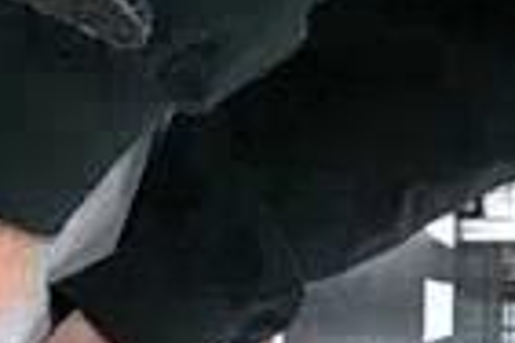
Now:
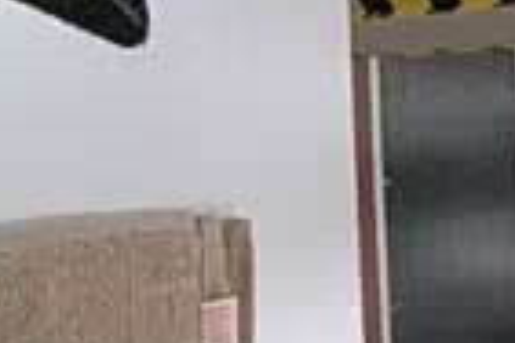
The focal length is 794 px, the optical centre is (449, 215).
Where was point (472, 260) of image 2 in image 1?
out of view
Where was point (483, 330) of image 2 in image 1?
out of view
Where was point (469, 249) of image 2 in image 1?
out of view
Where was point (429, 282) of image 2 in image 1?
out of view
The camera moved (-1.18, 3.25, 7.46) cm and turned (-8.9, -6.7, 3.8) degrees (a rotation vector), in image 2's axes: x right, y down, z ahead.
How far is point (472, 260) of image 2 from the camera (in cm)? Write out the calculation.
In image 1: out of view, so can't triangulate
Depth by eye ≈ 481.8 cm
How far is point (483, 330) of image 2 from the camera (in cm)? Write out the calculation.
In image 1: out of view, so can't triangulate
Depth by eye ≈ 507.6 cm
